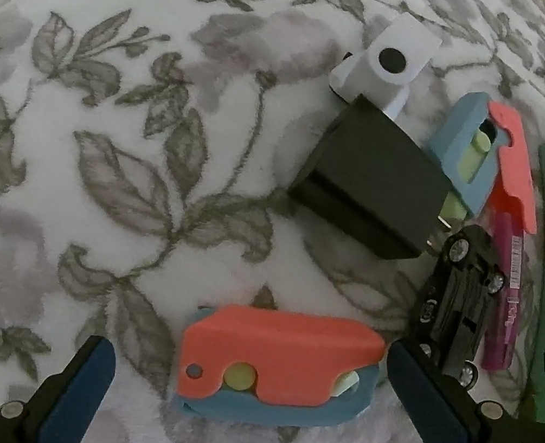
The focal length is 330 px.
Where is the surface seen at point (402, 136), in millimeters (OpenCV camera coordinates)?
(48, -32, 114)

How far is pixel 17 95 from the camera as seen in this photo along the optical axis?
118mm

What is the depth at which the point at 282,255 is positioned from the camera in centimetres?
12.6

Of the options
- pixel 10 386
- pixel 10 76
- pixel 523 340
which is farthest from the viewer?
pixel 523 340

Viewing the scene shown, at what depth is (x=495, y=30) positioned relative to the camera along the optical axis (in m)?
0.184

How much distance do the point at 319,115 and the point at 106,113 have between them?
9.2 cm

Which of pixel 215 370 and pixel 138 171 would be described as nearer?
pixel 215 370

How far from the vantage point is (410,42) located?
99 mm

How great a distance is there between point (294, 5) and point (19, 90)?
0.478 feet

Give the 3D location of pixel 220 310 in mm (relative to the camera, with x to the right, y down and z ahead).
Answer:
(-17, 29, 104)

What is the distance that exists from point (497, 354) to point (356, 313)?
3.30 inches

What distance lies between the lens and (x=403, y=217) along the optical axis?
0.360 ft

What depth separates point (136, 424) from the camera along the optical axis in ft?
0.341

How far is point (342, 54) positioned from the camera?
0.147 metres

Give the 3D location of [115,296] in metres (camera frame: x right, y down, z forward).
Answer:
(-0.058, 0.028, 0.112)

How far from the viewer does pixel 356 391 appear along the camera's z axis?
10.4 centimetres

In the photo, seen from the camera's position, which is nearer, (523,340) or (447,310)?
(447,310)

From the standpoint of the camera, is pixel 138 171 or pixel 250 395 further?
pixel 138 171

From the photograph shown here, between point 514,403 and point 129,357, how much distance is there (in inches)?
8.14

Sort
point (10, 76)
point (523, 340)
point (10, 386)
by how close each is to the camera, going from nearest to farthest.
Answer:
point (10, 386) < point (10, 76) < point (523, 340)

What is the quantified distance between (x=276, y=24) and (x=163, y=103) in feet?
0.228

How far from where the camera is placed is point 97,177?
0.119m

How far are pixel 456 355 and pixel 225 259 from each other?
96mm
